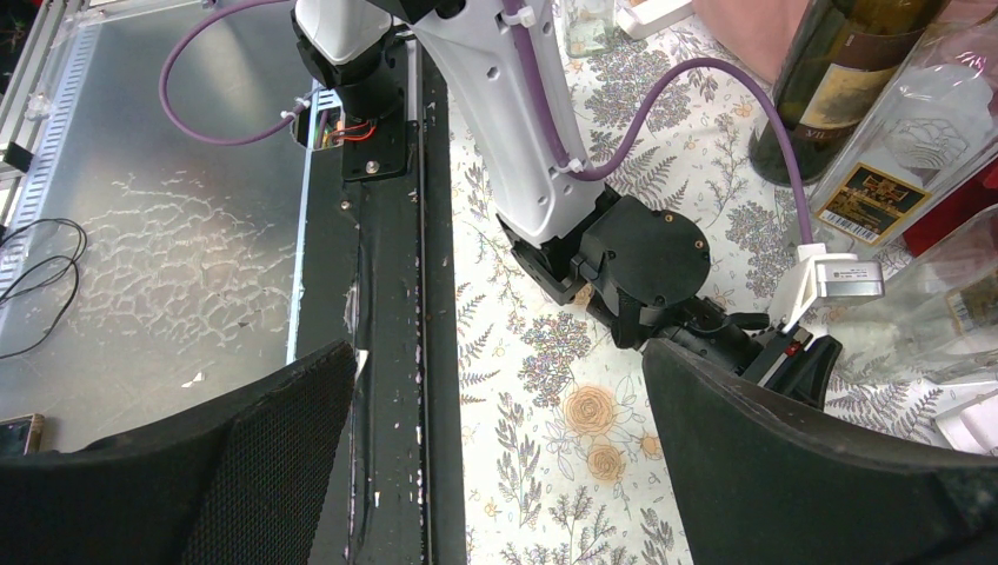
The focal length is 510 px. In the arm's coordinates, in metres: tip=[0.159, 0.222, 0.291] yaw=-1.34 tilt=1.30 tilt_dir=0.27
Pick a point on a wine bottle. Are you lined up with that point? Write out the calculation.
Wine bottle: pixel (857, 35)
Where the gripper would land if lowered vertically: (559, 454)
Error right in the image ≈ 0.209 m
Error up in the image ≈ 0.229 m
Image right, in the arm's axes = (cos(yaw), sin(yaw)) = (cos(-1.34), sin(-1.34)) = (0.229, -0.973)
Image up, in the arm's axes = (-sin(yaw), cos(yaw)) = (0.973, 0.229)
Move = error right · image right + error up · image up = 0.209 · (0.229, -0.973) + 0.229 · (0.973, 0.229) = (0.271, -0.151) m
Goal = tip + move = (0.159, 0.222) + (0.271, -0.151) = (0.430, 0.071) m
Distance to move = √(0.271² + (-0.151)²) = 0.310 m
Lined up (within 0.02 m)? 0.310 ≥ 0.02, so no
